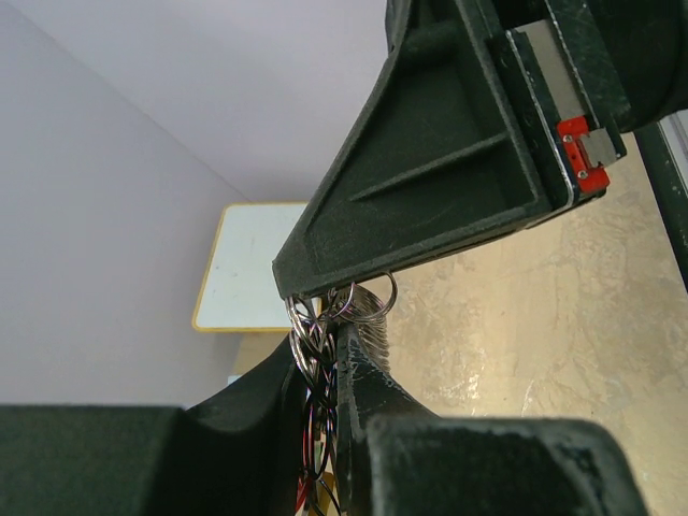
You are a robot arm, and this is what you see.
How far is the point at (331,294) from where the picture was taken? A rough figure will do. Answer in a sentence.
Relative to the camera, the point at (331,294) sits at a depth of 13 cm.

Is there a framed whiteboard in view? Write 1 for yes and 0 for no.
1

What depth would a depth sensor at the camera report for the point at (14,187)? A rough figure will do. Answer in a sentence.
The camera's distance to the point at (14,187) comes out to 59 cm.

